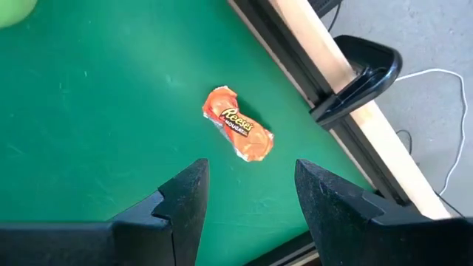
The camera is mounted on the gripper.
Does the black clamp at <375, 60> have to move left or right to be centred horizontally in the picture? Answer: left
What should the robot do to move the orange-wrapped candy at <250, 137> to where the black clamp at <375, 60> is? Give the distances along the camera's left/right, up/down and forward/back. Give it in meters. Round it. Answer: right by 0.10 m / up by 0.06 m / back by 0.02 m
